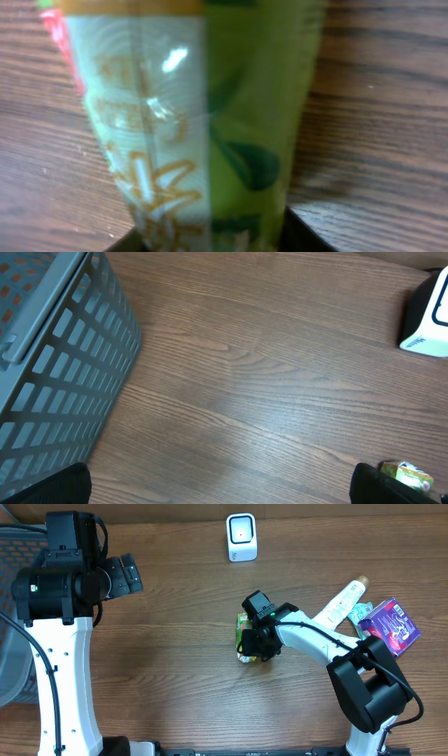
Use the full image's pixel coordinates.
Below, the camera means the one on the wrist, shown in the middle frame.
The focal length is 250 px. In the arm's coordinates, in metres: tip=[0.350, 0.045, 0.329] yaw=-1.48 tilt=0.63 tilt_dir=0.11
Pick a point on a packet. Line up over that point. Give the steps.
Packet: at (408, 475)
Spot straight below the gripper: (217, 443)
Offset right in the picture ≈ 0.299 m
Offset up in the picture ≈ -0.044 m
Picture right, in the arm's axes = (cos(yaw), sin(yaw)) = (cos(-1.48), sin(-1.48)) = (0.091, -0.996)
Picture up, in the arm's axes = (-sin(yaw), cos(yaw)) = (0.996, 0.091)
Move = offset right × picture right + offset up × picture up = 0.299 × (0.091, -0.996) + (-0.044) × (0.996, 0.091) = (-0.017, -0.302) m
New position = tip + move = (0.350, 0.045) + (-0.017, -0.302) = (0.333, -0.257) m
Length of the move = √((-0.017)² + (-0.302)²) = 0.302 m
Lined up before the move (within 0.02 m)? 0.302 ≥ 0.02, so no
